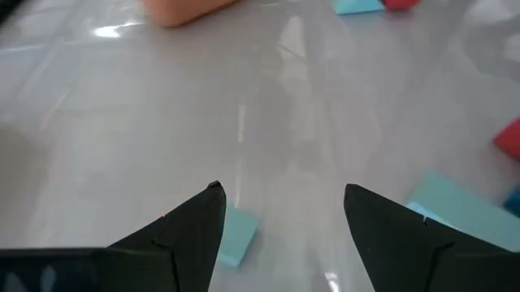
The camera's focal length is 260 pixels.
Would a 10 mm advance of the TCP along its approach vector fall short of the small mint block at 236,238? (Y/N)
Y.
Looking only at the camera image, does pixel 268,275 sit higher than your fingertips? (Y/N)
N.
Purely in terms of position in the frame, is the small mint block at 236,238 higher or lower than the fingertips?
The small mint block at 236,238 is lower in the frame.
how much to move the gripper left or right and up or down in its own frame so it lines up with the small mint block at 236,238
The gripper should go 25 mm to the left and 44 mm down.
